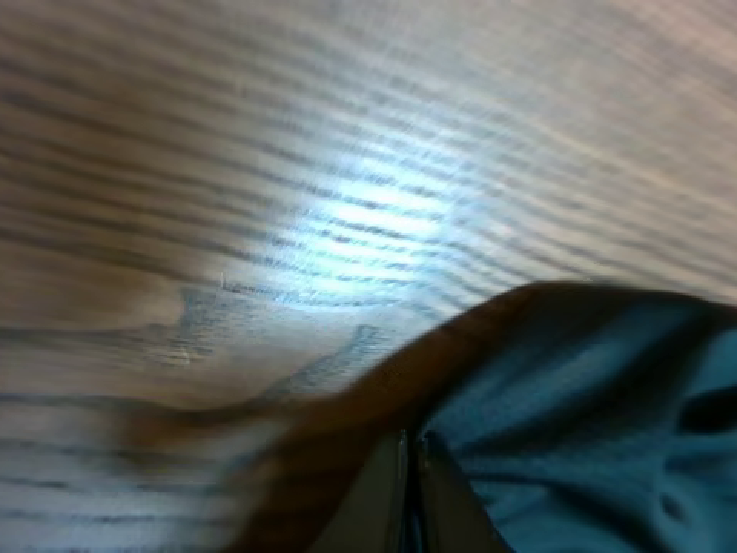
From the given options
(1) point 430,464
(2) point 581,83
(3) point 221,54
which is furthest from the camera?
(2) point 581,83

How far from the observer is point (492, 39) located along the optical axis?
0.357ft

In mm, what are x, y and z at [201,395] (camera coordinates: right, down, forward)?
(-33, 24, 102)

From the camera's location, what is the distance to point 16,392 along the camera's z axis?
3.70 inches

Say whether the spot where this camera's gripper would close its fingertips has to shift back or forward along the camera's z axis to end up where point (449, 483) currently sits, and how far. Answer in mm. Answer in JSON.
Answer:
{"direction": "back", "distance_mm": 25}

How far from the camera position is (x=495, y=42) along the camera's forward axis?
10.9 centimetres

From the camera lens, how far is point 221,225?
99mm

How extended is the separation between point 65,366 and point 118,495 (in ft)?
0.090

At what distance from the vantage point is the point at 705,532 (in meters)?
0.138

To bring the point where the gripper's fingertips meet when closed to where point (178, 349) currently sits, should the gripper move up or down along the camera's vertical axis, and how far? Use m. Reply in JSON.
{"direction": "up", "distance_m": 0.020}

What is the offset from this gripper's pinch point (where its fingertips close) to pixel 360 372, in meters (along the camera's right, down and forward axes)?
(-0.010, -0.013, 0.015)

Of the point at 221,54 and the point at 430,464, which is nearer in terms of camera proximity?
the point at 430,464

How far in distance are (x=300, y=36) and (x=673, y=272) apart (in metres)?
0.112

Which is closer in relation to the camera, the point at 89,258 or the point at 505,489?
the point at 89,258

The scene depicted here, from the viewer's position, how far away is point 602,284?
0.125 m

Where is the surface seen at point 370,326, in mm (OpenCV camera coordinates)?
(1, 11, 109)

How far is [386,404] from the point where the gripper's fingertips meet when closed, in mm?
19

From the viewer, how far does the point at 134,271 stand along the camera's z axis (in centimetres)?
9.6

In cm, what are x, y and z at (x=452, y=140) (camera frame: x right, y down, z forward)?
(1.9, -3.0, 10.9)

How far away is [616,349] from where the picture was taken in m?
0.119

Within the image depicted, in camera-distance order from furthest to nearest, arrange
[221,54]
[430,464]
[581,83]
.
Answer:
[581,83]
[221,54]
[430,464]

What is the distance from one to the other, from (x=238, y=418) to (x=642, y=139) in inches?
4.64

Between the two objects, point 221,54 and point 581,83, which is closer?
point 221,54

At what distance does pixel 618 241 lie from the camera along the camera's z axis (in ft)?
0.408

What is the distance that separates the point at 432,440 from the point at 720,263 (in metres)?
0.108

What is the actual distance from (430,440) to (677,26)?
121 millimetres

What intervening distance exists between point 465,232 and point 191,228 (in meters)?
0.058
